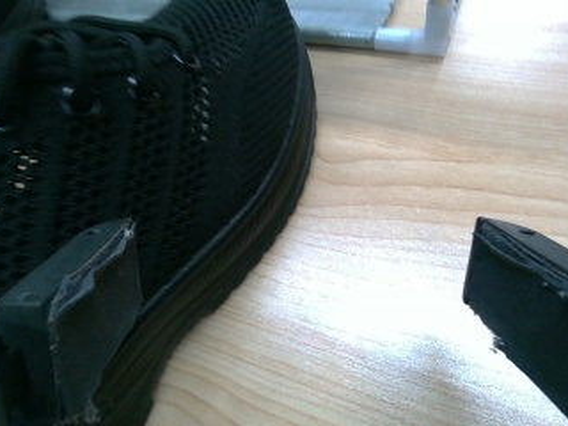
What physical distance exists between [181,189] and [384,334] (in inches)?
3.32

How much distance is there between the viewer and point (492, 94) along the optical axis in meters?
0.178

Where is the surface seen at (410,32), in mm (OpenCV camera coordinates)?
(65, -92, 199)

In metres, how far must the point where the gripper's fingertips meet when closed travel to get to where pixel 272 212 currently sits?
0.039

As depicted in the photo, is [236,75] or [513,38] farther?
[513,38]

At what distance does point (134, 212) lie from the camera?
10.7cm

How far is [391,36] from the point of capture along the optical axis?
0.661ft

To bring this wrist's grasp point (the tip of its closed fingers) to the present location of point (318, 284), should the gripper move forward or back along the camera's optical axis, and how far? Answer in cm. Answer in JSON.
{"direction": "forward", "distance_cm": 3.5}

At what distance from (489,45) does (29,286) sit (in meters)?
0.218

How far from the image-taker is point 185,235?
12.1cm

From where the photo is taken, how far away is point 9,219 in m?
0.090

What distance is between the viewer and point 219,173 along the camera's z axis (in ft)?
0.426

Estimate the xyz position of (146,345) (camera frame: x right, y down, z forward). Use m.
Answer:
(-0.044, 0.042, 0.120)

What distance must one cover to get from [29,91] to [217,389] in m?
0.109

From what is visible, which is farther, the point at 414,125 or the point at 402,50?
the point at 402,50

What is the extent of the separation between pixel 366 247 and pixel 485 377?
2.25 inches

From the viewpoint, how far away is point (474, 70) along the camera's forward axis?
0.188 m

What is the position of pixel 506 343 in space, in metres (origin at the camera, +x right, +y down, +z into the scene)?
(0.048, 0.028, 0.084)

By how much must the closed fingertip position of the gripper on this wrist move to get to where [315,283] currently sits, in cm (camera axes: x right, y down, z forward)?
(0.8, 2.0, 3.6)

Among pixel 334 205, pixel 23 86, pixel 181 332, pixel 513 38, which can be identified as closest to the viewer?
pixel 23 86

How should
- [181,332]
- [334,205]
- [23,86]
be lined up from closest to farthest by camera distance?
[23,86] → [181,332] → [334,205]

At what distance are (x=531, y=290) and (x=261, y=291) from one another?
0.096 m

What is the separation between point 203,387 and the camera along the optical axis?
136 millimetres

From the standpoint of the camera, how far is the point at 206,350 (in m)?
0.143

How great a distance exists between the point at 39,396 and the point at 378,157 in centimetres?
15.0

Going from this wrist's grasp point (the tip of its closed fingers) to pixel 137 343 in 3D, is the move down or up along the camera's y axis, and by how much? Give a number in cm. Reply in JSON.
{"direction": "down", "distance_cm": 2.9}
